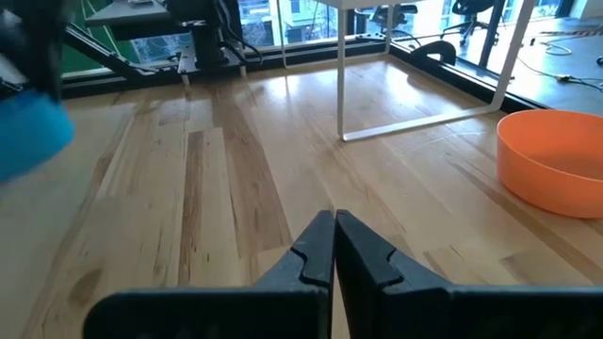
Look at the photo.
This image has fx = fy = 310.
Comparing the spot at pixel 85,44 and the spot at pixel 149,205, the more distant object is the spot at pixel 85,44.
Going straight from the spot at pixel 114,208 to the spot at pixel 85,44 covers 37 cm.
Relative to the camera, the spot at pixel 114,208 sits at a depth of 30 cm.
Looking through the camera, the spot at pixel 167,87 is about 57 cm away.
Looking through the camera, the spot at pixel 352,323 is about 8 cm away.
From the viewpoint of this photo, the spot at pixel 463,177 is 30 cm away.
The spot at pixel 544,121 sits 30 cm from the camera.
A straight line from the spot at pixel 544,121 to the spot at pixel 463,177 would be 10 cm long.
